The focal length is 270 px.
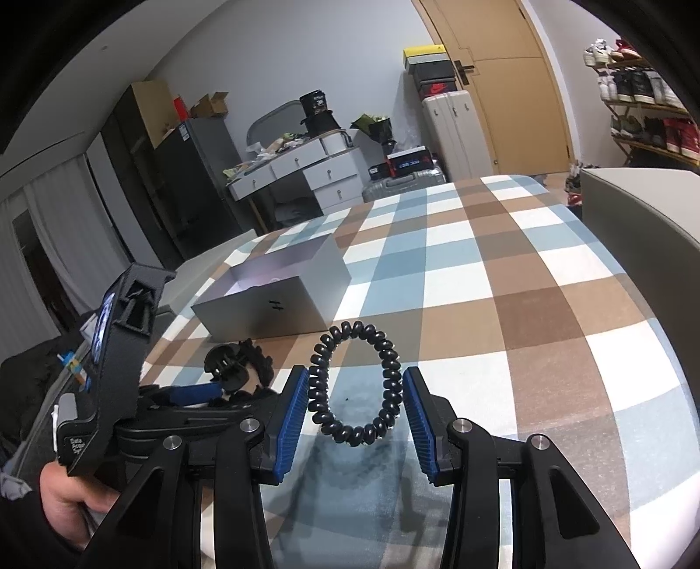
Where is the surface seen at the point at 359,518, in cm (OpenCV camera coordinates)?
(0.1, 11.5, 11.0)

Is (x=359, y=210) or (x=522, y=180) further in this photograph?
(x=359, y=210)

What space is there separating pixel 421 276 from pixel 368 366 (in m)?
0.124

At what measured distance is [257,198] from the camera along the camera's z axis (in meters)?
1.999

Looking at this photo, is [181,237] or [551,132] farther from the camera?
[181,237]

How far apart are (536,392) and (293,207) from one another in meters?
2.149

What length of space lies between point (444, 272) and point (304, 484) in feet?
0.760

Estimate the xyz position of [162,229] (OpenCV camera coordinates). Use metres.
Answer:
(-1.966, -0.743, 2.129)

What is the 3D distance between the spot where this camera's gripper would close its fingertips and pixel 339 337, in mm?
22

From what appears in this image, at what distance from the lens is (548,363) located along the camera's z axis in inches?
5.51

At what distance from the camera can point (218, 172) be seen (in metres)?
1.754

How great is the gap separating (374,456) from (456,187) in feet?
1.766

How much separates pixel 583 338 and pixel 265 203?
7.886 ft

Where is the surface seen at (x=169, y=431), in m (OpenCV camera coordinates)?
(-0.096, 0.065, 0.101)

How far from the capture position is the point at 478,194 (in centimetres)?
43.2

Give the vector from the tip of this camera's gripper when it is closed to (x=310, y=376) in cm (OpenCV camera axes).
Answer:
(-2.3, -0.2, -0.8)

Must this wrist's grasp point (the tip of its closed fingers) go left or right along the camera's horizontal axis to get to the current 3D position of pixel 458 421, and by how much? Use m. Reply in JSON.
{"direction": "right", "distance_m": 0.031}

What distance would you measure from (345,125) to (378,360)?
83.36 inches

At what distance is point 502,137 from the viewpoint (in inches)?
62.31

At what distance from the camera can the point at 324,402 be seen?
11.6 centimetres

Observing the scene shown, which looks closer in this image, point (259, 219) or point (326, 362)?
point (326, 362)

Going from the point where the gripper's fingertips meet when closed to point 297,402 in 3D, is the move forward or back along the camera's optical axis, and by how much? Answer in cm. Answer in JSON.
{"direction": "back", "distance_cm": 3.4}

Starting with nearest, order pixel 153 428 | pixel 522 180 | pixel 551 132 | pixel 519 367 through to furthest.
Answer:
pixel 153 428
pixel 519 367
pixel 522 180
pixel 551 132

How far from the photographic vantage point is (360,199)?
169.2cm

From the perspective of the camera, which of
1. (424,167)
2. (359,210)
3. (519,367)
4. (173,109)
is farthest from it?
(173,109)

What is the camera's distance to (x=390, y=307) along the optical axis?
0.258 meters

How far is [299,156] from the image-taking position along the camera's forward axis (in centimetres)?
154.1
